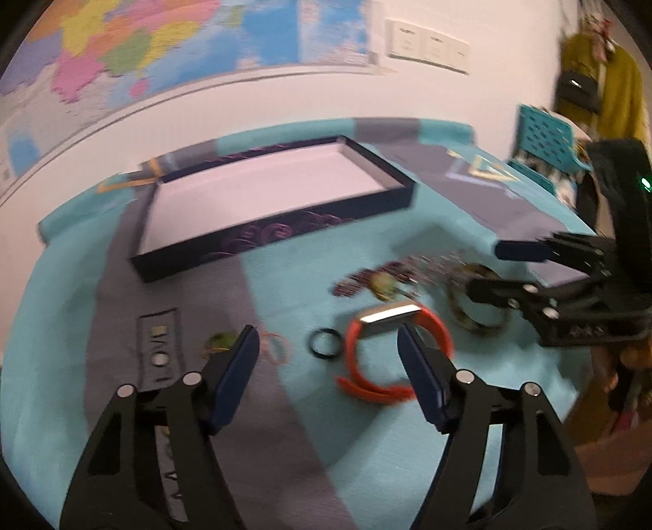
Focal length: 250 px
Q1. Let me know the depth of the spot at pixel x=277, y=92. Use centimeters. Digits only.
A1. 35.4

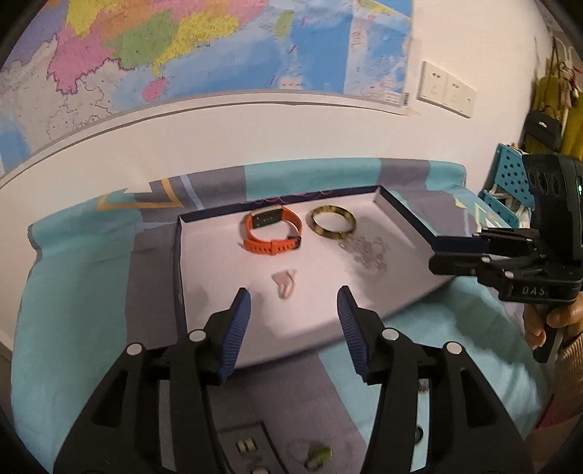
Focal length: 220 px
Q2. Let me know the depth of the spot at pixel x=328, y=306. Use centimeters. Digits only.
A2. 20.6

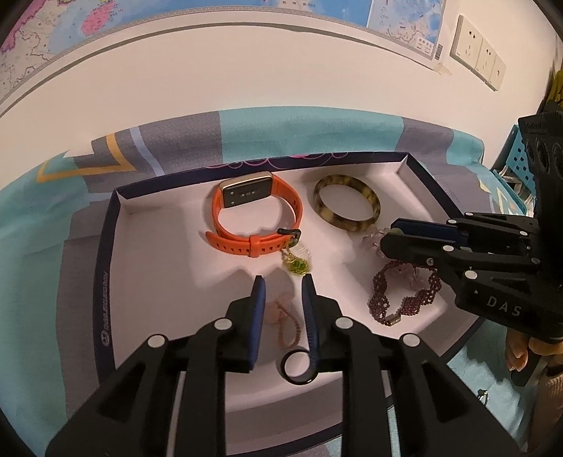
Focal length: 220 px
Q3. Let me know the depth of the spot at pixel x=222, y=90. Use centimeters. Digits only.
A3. 18.6

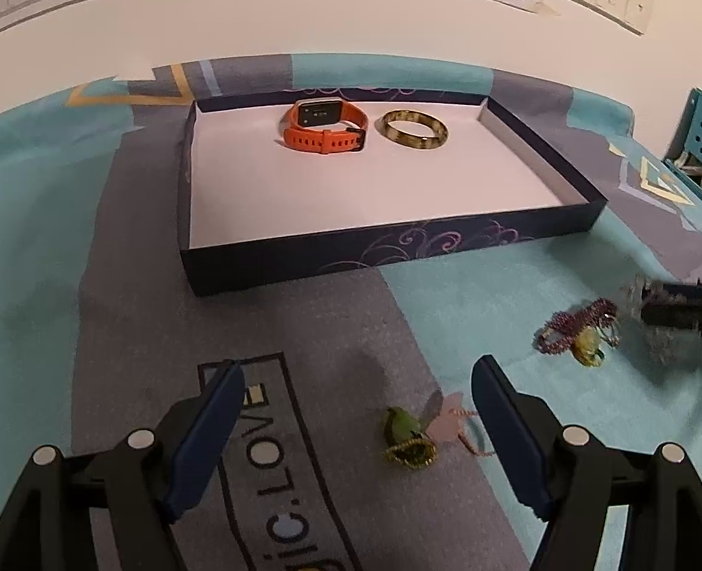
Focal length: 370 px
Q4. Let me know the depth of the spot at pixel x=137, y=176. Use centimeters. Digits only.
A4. 23.5

